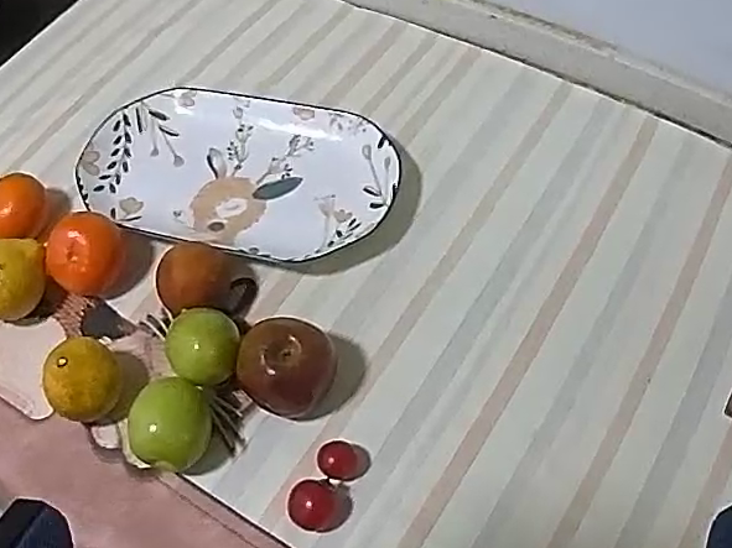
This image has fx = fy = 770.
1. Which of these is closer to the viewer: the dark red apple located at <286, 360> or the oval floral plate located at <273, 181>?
the dark red apple
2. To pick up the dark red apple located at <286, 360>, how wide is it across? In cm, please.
approximately 6.4 centimeters
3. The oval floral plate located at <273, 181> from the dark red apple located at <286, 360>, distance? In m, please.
approximately 0.197 meters
